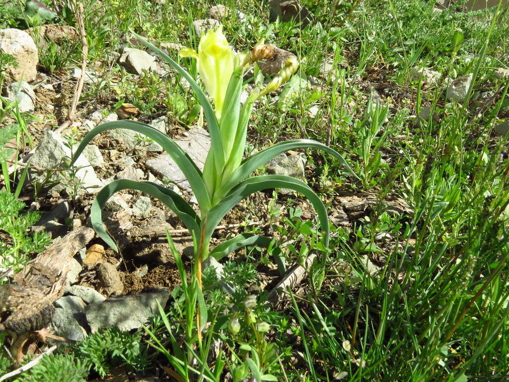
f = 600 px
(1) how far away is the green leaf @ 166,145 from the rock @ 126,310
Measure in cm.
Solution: My estimate is 17.1 cm.
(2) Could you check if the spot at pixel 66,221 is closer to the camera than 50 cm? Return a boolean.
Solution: False
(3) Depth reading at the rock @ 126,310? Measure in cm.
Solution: 59.5 cm.
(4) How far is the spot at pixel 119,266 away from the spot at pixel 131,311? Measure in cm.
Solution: It's about 9.3 cm.
